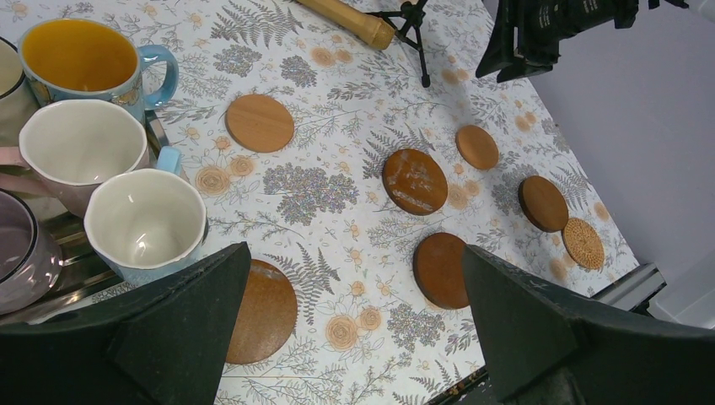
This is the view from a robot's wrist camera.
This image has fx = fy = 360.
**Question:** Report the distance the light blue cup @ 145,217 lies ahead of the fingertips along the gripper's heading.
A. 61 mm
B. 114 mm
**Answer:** B

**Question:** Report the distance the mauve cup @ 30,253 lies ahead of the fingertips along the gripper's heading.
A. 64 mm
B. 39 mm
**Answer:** A

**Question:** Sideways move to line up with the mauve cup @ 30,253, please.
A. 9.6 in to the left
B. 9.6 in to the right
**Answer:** A

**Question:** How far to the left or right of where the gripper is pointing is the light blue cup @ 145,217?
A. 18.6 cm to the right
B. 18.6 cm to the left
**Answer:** B

